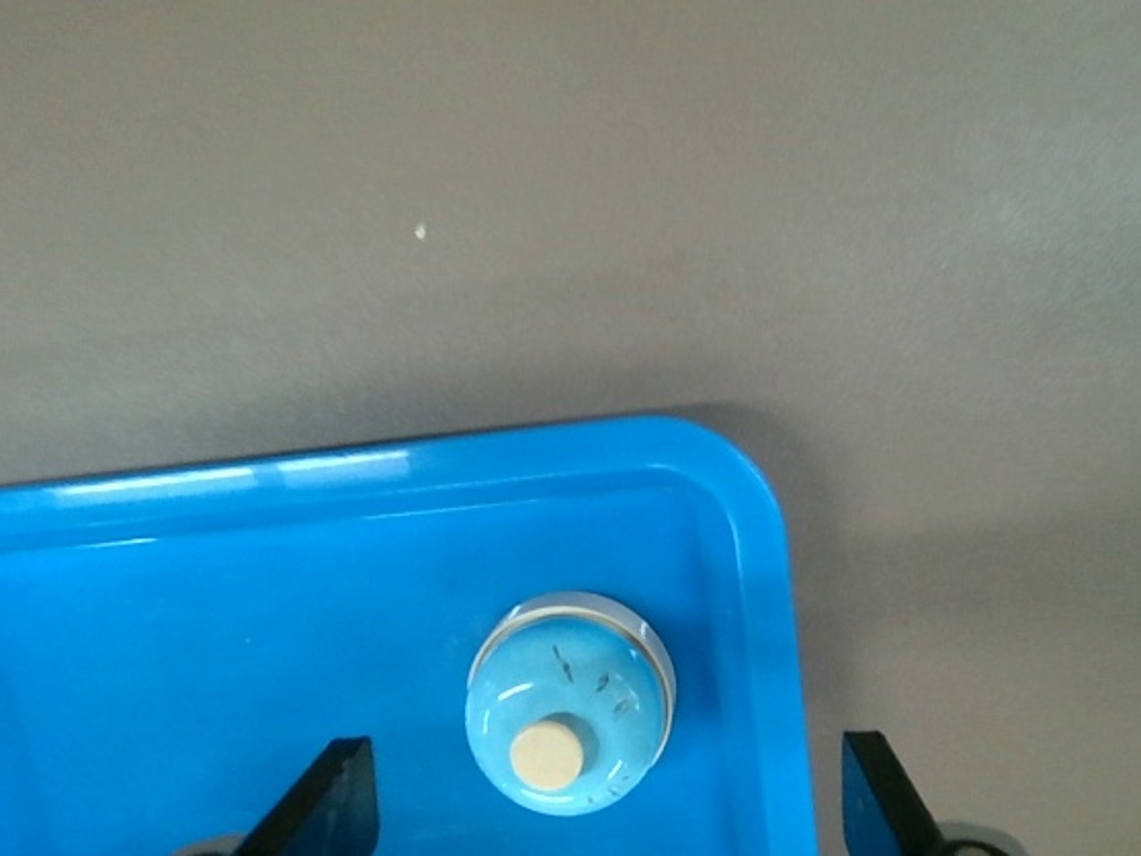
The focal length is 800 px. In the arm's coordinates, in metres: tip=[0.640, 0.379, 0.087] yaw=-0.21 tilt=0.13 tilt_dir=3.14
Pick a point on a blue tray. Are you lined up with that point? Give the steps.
Blue tray: at (207, 621)
Where the gripper would land: (657, 610)
Error right in the image ~ -0.152 m
Error up in the image ~ -0.007 m
Image right, in the arm's axes = (cos(yaw), sin(yaw)) = (cos(-0.21), sin(-0.21)) = (0.978, -0.208)
Image up, in the arm's axes = (-sin(yaw), cos(yaw)) = (0.208, 0.978)
Move = error right * image right + error up * image up = -0.152 * (0.978, -0.208) + (-0.007) * (0.208, 0.978) = (-0.150, 0.025) m
Goal = tip + move = (0.640, 0.379) + (-0.150, 0.025) = (0.490, 0.404) m
Length of the move = sqrt((-0.150)**2 + 0.025**2) = 0.152 m
Lined up (within 0.02 m)? 0.152 >= 0.02, so no
